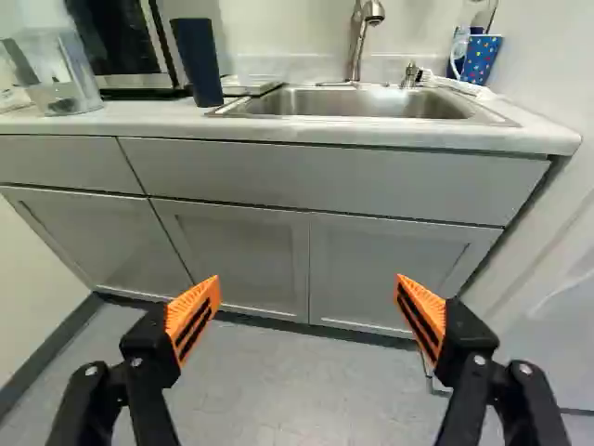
Quick one: depth of the blue dotted mug located at 480,60 in inches? Leave out the unit. Answer: 25.3
Quick one: depth of the dark tumbler-like cup located at 197,62 in inches? Leave out the unit. Answer: 19.6
Quick one: depth of point 276,281 in inches? Leave out the unit. Answer: 30.1
Quick one: depth of point 349,316 in inches? Leave out the unit. Answer: 32.9
Quick one: depth of point 190,219 in inches? Leave out the unit. Answer: 25.8
